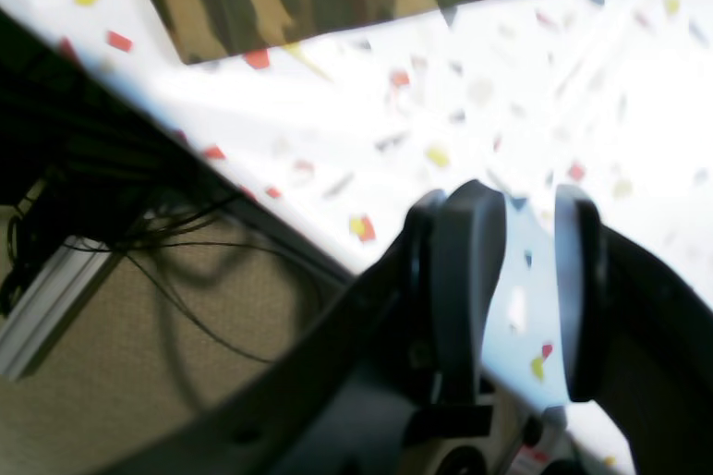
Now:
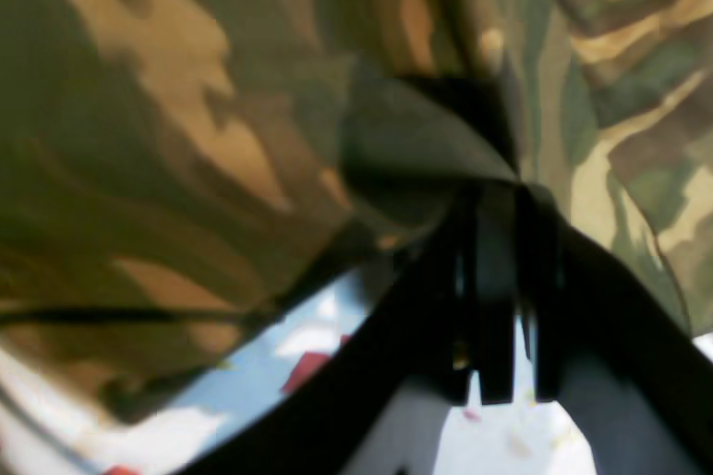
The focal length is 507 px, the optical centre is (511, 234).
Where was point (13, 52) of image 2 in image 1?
out of view
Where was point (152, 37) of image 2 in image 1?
out of view
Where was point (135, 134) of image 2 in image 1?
out of view
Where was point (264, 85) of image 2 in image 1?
out of view
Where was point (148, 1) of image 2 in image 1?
out of view
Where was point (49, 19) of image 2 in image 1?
out of view
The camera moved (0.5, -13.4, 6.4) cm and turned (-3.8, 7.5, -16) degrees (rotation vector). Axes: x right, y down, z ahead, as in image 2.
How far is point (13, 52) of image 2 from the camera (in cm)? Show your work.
In image 1: out of view, so can't triangulate
Depth by eye ≈ 10.0 cm
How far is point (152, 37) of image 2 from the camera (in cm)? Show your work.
In image 1: out of view, so can't triangulate
Depth by eye ≈ 10.8 cm
